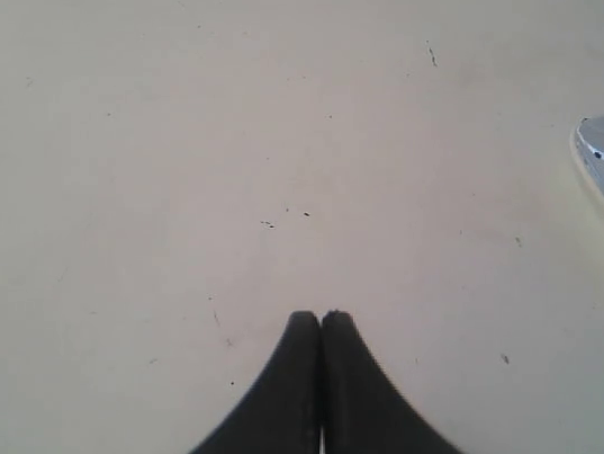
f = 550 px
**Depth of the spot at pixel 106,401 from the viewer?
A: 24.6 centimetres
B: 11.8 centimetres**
A

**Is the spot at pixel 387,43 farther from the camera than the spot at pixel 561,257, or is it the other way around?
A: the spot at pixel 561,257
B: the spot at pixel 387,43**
B

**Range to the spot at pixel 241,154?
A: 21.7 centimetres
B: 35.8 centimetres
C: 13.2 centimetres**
B

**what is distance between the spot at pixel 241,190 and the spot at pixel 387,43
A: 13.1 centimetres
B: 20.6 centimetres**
B

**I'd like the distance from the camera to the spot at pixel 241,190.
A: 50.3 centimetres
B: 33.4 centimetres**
B

